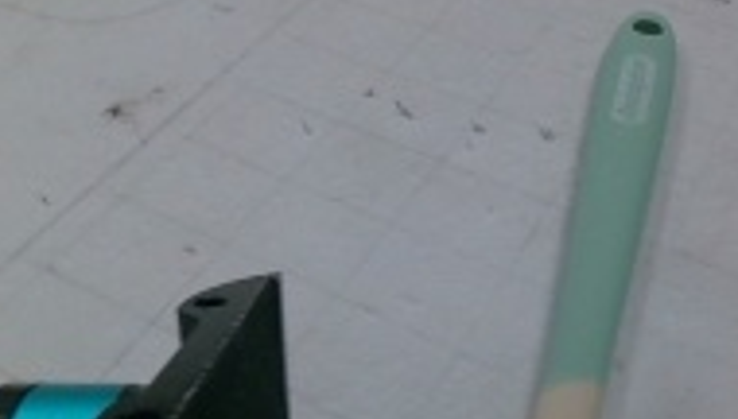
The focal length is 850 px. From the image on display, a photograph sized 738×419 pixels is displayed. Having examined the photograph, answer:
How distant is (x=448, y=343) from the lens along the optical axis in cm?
13.9

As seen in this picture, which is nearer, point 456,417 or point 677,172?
point 456,417

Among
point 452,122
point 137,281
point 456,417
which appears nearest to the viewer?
point 456,417

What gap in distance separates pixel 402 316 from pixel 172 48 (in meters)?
0.09

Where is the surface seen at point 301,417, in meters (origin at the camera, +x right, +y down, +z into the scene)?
(-0.010, 0.032, 0.130)

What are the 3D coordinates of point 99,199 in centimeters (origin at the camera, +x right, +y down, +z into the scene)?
(-5.0, -0.1, 16.5)

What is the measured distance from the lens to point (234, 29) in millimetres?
204

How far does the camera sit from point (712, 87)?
18.7cm

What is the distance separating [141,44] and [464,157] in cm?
8.0

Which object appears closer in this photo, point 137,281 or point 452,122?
point 137,281

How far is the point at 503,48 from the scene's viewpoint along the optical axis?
19.8cm

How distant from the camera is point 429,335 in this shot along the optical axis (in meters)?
0.14

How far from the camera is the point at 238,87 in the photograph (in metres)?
0.19

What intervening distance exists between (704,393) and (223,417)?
0.09 metres

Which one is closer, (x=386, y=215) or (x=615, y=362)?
(x=615, y=362)

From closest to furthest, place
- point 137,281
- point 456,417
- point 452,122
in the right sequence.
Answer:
point 456,417, point 137,281, point 452,122

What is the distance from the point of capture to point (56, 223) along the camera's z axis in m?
0.16

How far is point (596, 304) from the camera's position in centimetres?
14.0

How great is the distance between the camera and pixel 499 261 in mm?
152

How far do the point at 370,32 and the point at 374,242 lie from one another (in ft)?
0.22

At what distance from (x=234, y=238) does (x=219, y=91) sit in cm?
4.4

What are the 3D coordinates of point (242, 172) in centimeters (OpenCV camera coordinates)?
(-2.4, -0.7, 16.9)
